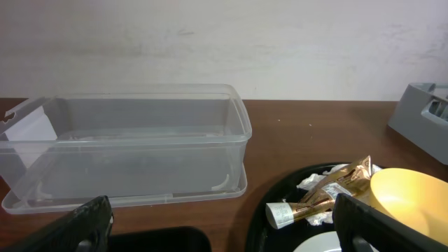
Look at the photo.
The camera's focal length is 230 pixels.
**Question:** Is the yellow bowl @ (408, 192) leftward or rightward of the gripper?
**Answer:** I'm going with right.

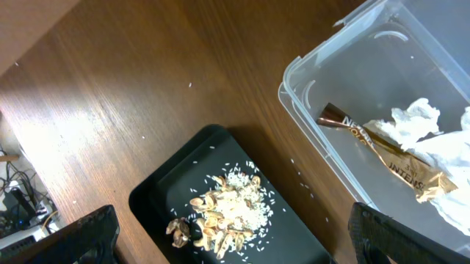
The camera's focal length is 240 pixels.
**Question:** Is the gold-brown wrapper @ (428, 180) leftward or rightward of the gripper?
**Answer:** I'm going with right.

